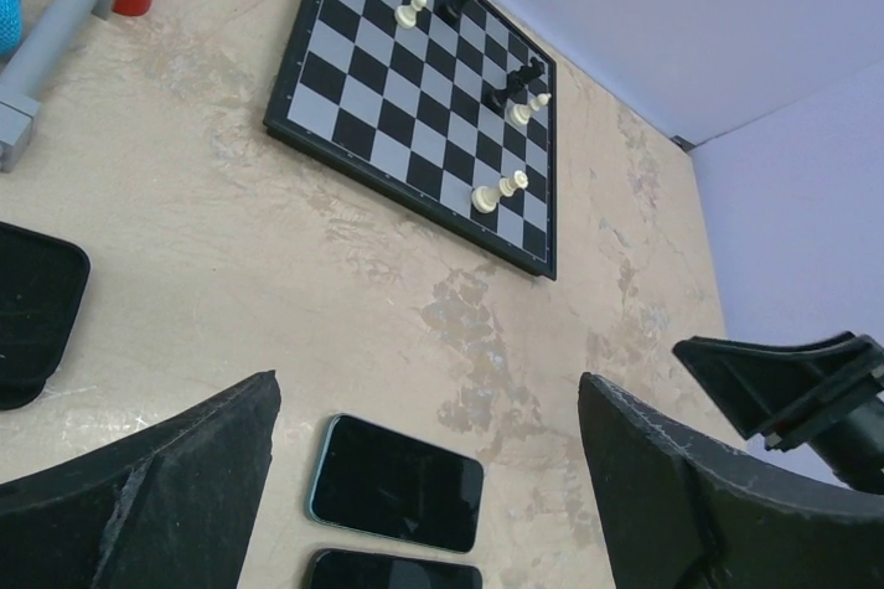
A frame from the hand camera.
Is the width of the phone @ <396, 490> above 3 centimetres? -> yes
